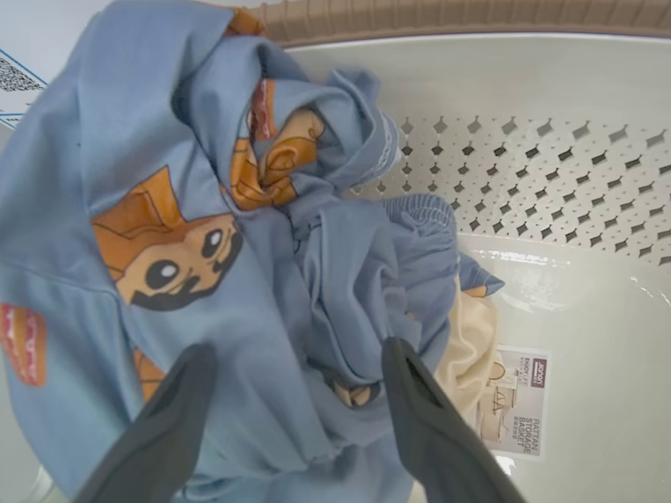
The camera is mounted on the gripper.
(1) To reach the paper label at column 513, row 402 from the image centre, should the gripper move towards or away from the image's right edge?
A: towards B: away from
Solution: A
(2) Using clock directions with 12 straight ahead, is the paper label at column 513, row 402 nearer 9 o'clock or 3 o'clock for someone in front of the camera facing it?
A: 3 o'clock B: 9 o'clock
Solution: B
